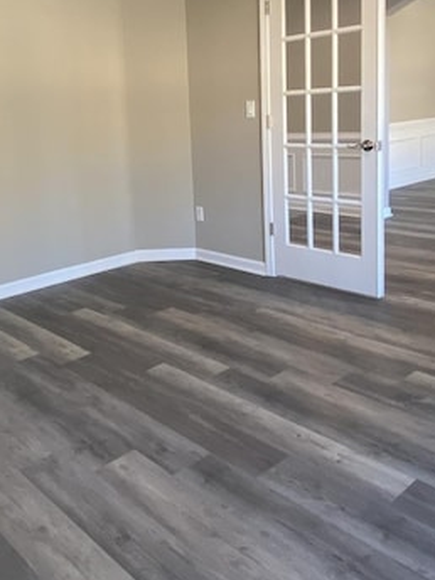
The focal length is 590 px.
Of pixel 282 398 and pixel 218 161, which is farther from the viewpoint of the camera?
pixel 218 161

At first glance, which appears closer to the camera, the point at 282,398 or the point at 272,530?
the point at 272,530

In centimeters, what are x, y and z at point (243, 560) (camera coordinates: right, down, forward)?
(6, 74, 184)

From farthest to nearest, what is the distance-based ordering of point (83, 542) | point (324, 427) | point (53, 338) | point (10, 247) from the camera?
point (10, 247) > point (53, 338) > point (324, 427) > point (83, 542)

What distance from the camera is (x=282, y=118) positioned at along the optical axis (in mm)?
3971

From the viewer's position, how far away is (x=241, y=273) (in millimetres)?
4456

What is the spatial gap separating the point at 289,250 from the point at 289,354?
1.28 meters

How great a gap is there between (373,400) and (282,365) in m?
0.48

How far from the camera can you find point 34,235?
4.08 meters

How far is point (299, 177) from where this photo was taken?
4.18m

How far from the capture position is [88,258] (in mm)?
4462

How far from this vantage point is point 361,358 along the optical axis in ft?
10.1

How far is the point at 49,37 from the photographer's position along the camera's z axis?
3825 mm

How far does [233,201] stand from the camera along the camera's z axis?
4.44 meters

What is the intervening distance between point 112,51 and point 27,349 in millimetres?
2394

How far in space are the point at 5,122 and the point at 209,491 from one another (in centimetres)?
279

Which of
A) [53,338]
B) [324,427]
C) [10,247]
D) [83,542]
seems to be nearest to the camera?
[83,542]

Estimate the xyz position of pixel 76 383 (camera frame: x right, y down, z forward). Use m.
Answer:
(-0.68, 0.42, 2.82)

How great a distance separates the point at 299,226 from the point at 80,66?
77.6 inches

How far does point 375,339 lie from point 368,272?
0.69m

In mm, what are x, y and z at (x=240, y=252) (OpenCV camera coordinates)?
(148, -325, 4515)

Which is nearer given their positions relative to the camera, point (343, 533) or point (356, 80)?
point (343, 533)

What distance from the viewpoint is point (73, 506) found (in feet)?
6.64
